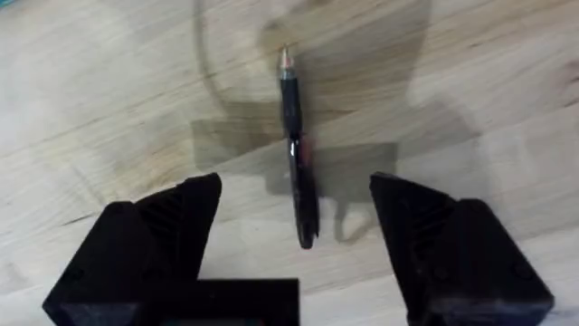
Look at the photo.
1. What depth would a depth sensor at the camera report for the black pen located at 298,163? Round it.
22 centimeters
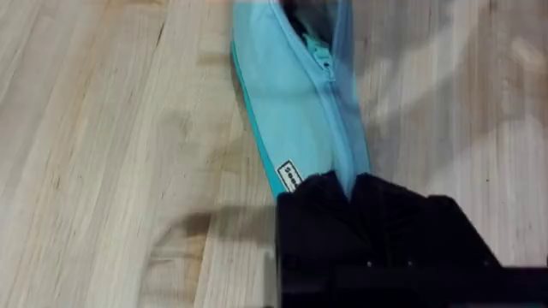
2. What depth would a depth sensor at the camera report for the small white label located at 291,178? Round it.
22 centimeters
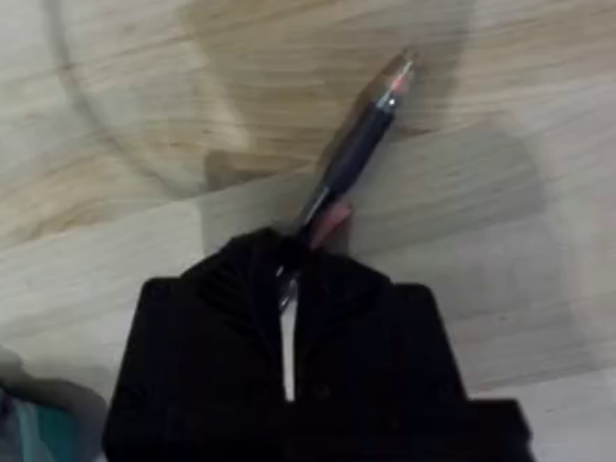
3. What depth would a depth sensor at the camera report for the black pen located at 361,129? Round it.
18 centimeters
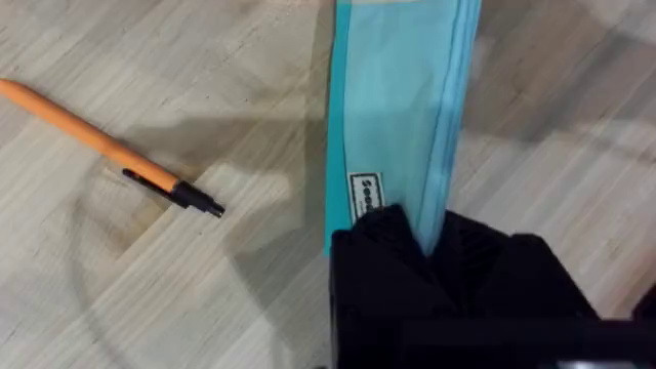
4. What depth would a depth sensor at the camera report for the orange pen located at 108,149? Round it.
22 centimeters
